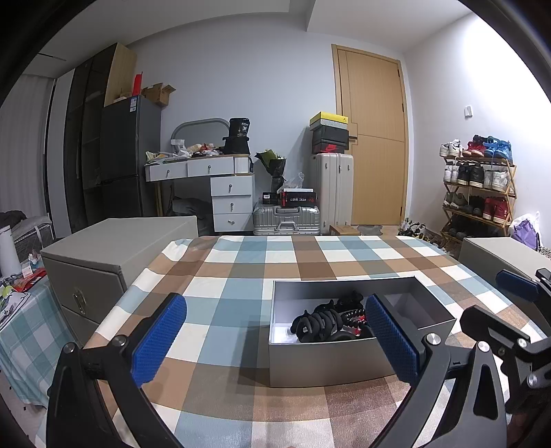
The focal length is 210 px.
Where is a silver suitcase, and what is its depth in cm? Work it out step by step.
Position in the image: (286, 217)
Opposite edges: (253, 220), (318, 221)
Span in pixels = sqrt((318 - 253)^2 + (221 - 220)^2) = 65 px
True span ≈ 45.8 cm
Depth = focal length * true span / span in pixels = 210 * 45.8 / 65 = 148.0 cm
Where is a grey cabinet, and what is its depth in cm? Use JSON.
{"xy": [113, 248], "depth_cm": 35.8}
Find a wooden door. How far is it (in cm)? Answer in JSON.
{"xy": [374, 137], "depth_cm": 194.2}
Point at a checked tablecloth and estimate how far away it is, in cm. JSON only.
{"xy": [241, 268], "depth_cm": 39.4}
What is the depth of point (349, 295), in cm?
23.2
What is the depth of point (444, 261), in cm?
38.8
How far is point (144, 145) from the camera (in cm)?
155.7
